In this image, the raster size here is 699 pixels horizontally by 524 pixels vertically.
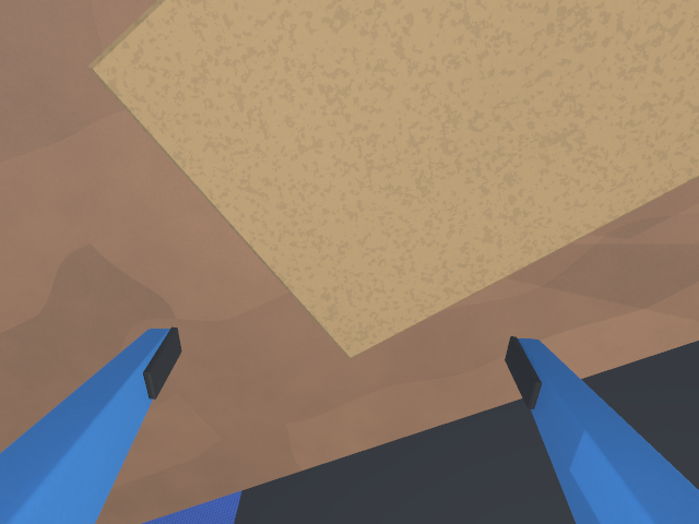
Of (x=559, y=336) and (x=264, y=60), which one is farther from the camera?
(x=559, y=336)

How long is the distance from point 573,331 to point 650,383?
0.481 m

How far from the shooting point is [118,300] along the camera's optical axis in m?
0.173

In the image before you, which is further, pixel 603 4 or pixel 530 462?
pixel 530 462

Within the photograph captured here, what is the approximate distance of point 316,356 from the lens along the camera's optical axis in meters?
0.185

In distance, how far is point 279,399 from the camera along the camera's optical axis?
19.8 cm

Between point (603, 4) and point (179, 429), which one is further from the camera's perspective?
point (179, 429)

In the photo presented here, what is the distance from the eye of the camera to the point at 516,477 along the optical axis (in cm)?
52.9

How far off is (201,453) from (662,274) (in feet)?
0.715

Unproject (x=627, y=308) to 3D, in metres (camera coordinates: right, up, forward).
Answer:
(0.109, -0.018, 0.171)

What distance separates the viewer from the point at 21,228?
15.8 centimetres

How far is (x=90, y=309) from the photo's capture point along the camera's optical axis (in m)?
0.175

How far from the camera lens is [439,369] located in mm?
188

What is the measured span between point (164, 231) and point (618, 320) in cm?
17.9

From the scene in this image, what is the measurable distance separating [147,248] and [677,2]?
0.160 metres

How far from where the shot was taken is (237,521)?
2.215 ft

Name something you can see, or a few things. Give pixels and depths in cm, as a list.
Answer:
- box [413,134]: 6.2 cm

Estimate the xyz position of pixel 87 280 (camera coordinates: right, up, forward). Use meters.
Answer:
(-0.101, -0.007, 0.168)
